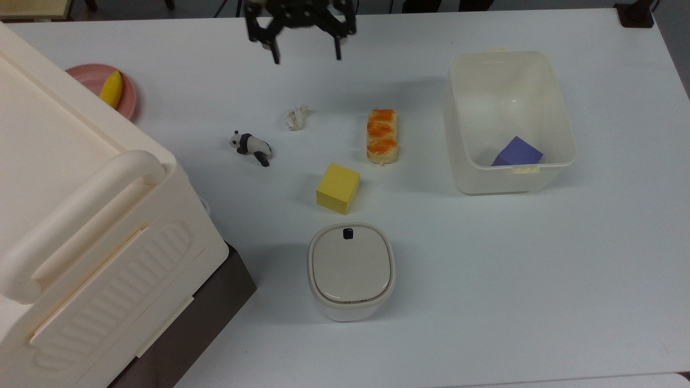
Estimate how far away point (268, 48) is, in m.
0.696
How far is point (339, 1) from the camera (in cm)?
62.8
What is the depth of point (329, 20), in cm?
65.9
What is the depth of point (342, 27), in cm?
67.1
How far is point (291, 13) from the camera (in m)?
0.636
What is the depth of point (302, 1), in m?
0.600
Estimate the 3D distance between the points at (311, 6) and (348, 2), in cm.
4.9
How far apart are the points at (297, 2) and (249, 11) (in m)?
0.076
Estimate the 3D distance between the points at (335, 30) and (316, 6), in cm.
4.5
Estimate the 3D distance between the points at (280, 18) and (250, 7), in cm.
4.1
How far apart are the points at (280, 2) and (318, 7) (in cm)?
5.7
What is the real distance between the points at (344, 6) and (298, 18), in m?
0.064
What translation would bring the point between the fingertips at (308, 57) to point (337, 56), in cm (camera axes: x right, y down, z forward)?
4.5, 0.3, -1.6
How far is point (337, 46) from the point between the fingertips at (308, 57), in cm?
5.5
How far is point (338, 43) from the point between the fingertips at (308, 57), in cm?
5.8
